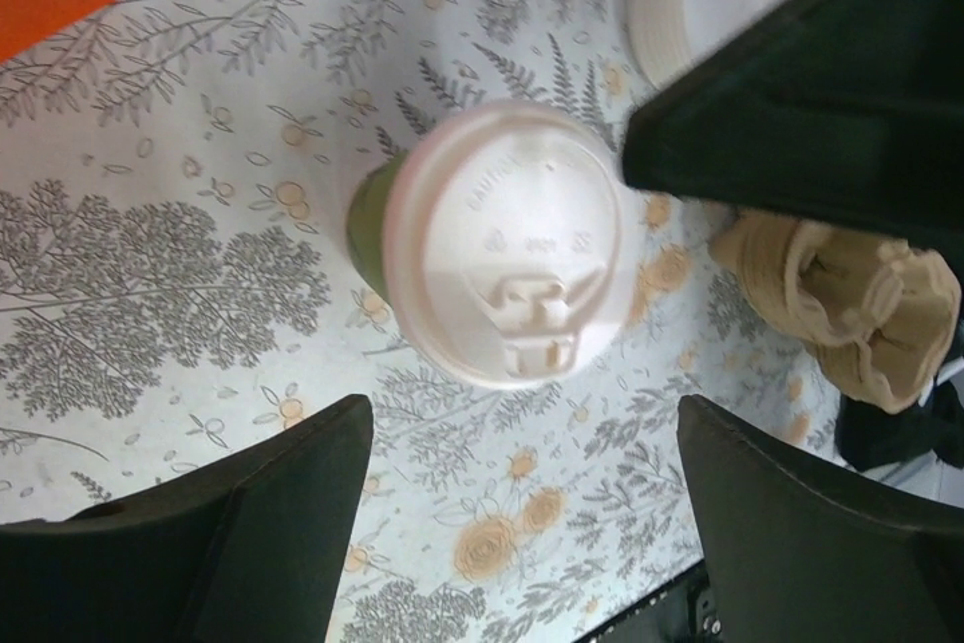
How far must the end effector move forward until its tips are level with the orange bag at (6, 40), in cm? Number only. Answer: 11.1
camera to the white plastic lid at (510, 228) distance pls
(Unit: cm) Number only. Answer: 16.8
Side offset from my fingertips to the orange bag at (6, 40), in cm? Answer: left by 17.2
